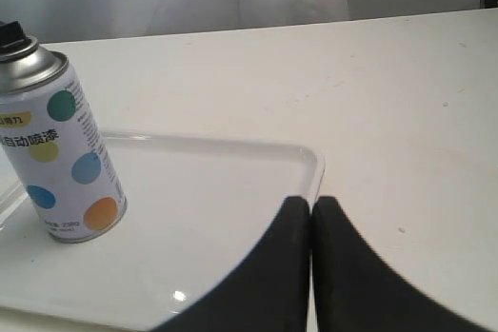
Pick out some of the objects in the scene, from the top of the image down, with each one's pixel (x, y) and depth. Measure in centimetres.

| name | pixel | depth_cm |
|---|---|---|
| spray paint can | [49, 135] | 30.8 |
| white tray | [197, 206] | 38.5 |

